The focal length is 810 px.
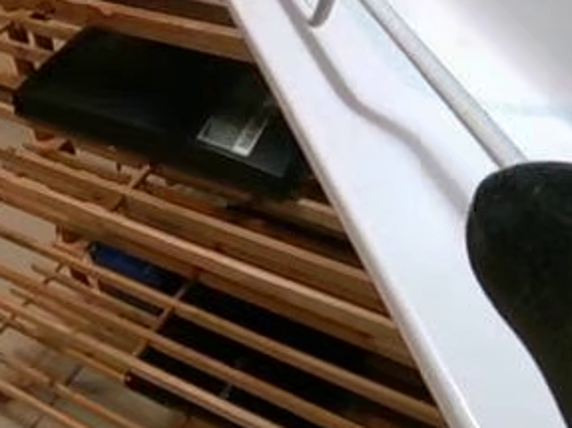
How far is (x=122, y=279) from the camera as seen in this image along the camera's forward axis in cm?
79.8

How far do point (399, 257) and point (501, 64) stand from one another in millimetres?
77

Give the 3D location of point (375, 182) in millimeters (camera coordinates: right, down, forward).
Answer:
(22, -8, 210)

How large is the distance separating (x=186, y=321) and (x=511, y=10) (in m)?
0.603

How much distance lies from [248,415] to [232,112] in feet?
0.849

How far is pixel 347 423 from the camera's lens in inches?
26.83

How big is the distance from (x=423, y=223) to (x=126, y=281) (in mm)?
633

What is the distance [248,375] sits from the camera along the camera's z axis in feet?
2.387

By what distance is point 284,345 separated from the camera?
2.423 ft

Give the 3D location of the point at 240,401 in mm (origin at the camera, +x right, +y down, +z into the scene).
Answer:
(-43, 166, 737)

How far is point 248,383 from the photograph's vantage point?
713 millimetres

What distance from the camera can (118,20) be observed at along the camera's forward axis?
17.22 inches

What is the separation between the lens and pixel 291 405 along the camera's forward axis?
2.270 feet

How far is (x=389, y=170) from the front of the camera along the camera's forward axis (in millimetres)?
212

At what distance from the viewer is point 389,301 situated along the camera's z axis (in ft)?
0.604

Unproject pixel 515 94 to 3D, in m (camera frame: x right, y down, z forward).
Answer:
(0.060, -0.032, 0.224)
